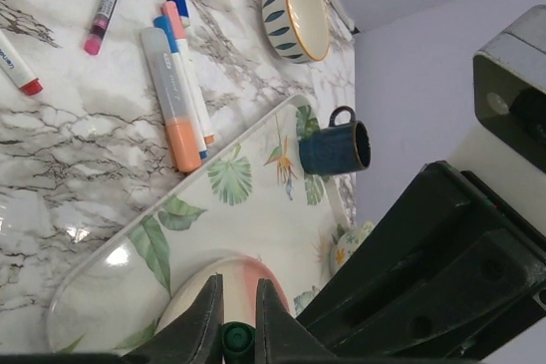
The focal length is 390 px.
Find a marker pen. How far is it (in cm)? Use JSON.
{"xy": [179, 130], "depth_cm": 32.8}
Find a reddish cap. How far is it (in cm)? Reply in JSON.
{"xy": [33, 88], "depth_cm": 23.6}
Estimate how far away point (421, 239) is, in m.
0.15
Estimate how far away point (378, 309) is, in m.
0.18
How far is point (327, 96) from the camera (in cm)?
62.9
